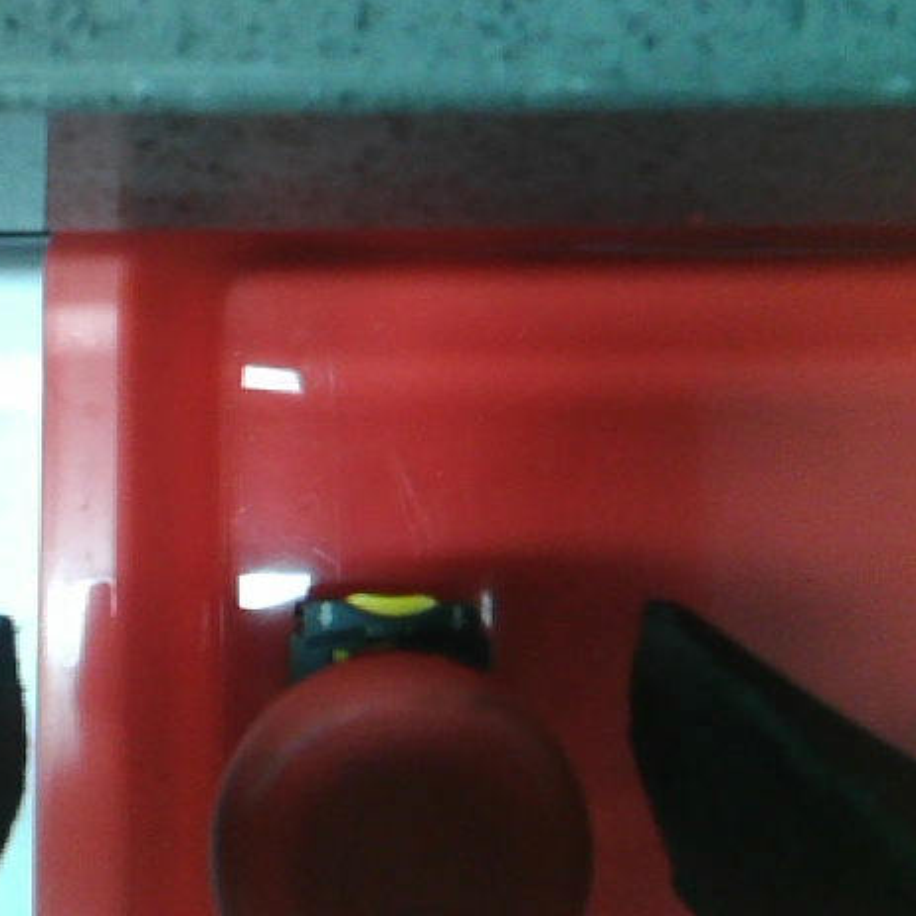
(1) What's the camera's distance to the red tray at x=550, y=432? Use centimeters.
Solution: 17.0 centimetres
(2) Which way is the red tray, left or right of the gripper jaws?
Solution: right
(3) For the gripper to line up with the red tray, what vertical move in the tool frame is needed? Use centimeters.
Solution: up by 0.9 centimetres
